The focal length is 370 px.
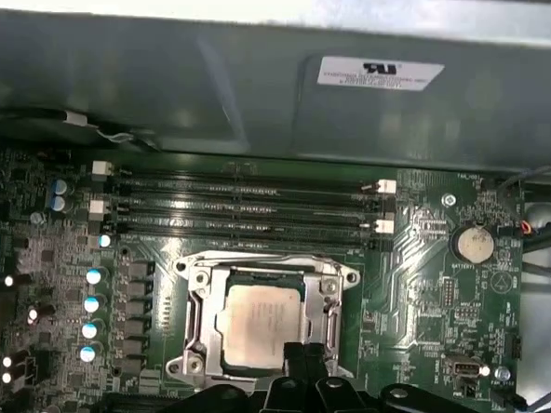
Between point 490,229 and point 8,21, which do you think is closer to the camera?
point 8,21

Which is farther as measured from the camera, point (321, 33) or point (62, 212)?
point (62, 212)

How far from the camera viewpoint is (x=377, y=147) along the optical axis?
0.175m

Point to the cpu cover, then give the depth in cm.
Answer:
(255,266), 20.0 cm

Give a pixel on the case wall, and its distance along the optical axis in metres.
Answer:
(262,83), 0.110 metres

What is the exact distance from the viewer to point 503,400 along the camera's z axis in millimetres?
192

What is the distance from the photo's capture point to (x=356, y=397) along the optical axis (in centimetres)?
10.4

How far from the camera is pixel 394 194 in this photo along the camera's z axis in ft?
0.626

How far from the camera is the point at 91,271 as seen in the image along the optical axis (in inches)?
7.65

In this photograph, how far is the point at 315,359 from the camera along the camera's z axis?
13.8 cm

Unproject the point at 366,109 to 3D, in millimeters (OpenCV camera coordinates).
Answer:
(31, -33, 125)

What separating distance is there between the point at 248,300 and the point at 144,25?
0.142m

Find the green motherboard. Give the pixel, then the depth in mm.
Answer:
[431,297], 202 mm

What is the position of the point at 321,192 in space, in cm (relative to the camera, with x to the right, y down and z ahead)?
(2.5, -0.8, 20.3)

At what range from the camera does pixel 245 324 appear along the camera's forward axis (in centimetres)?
19.3

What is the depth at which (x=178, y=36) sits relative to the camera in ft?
0.298

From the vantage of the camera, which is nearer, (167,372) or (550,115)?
(550,115)

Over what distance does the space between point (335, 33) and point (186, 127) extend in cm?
11.1

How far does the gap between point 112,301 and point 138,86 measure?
12.8 centimetres

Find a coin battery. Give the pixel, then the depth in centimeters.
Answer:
(471,242), 19.8 centimeters

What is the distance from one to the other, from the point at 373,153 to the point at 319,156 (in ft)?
0.095
